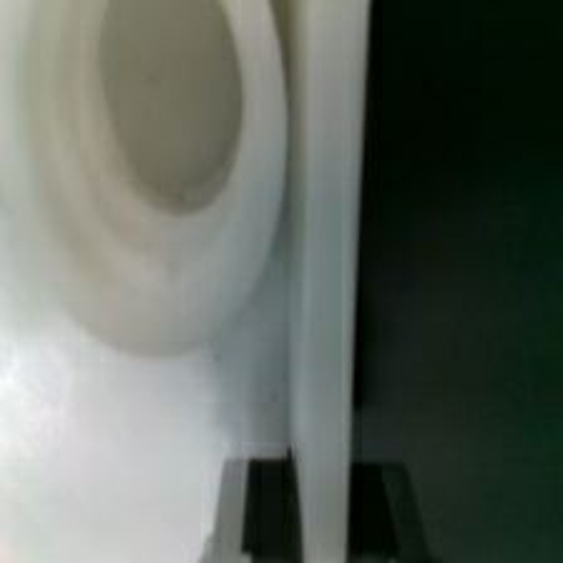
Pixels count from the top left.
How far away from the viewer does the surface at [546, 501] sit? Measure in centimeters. approx. 13 centimeters
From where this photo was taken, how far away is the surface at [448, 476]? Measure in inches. approx. 5 inches
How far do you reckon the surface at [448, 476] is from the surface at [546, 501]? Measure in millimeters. approx. 34 millimeters
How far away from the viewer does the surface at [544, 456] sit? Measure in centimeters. approx. 12 centimeters
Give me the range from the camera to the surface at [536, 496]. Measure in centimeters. approx. 13 centimeters
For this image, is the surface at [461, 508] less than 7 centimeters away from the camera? no
